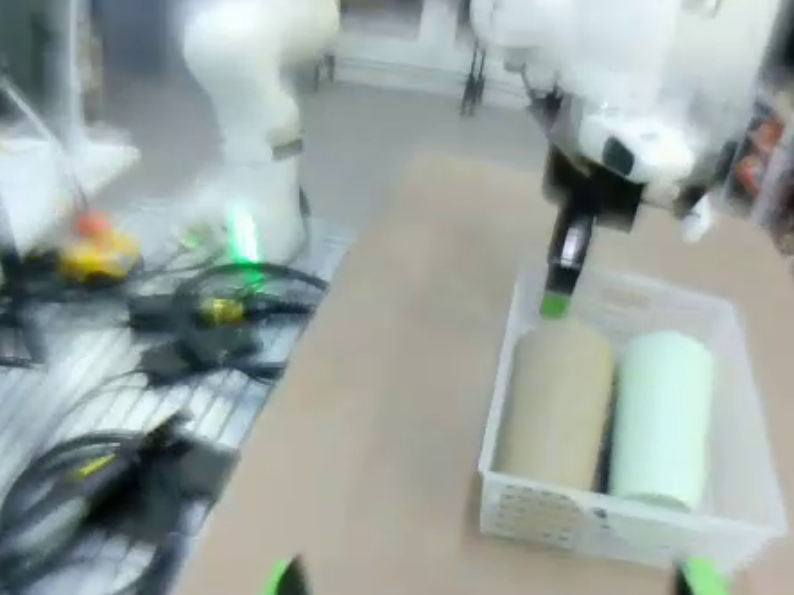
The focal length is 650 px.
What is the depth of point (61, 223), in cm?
84.6
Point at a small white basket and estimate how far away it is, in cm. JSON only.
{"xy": [612, 527], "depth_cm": 42.2}
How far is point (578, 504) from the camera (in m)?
0.40
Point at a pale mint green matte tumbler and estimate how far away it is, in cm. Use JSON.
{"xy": [658, 463], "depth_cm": 43.4}
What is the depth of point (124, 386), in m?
0.68
